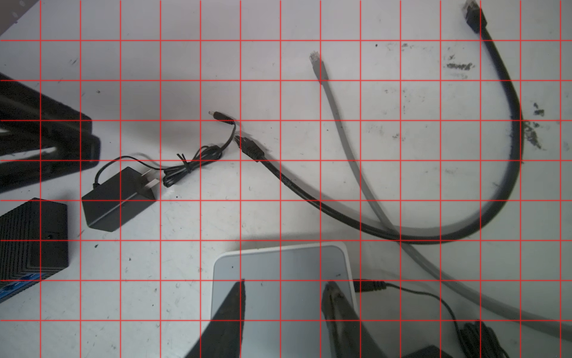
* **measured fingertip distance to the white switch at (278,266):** 54 mm.
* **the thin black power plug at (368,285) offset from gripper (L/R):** Right 64 mm.
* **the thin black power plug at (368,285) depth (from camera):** 151 mm.
